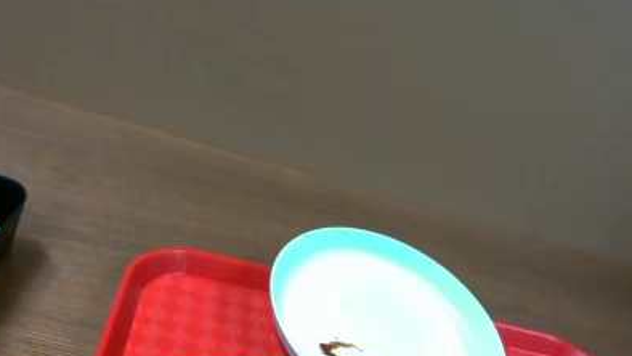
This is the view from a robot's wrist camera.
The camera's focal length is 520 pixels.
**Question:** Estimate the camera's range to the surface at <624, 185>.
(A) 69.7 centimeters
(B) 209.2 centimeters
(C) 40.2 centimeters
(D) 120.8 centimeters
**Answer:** (A) 69.7 centimeters

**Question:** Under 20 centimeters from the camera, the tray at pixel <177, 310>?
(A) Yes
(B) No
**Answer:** (B) No

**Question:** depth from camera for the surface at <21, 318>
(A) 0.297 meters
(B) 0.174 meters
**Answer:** (A) 0.297 meters

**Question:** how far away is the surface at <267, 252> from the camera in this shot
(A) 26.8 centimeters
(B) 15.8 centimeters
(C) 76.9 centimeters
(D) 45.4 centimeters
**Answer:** (D) 45.4 centimeters

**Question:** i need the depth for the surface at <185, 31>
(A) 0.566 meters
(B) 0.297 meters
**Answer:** (A) 0.566 meters

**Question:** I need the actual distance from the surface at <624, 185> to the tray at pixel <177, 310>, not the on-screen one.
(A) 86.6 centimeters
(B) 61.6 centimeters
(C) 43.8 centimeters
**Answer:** (B) 61.6 centimeters

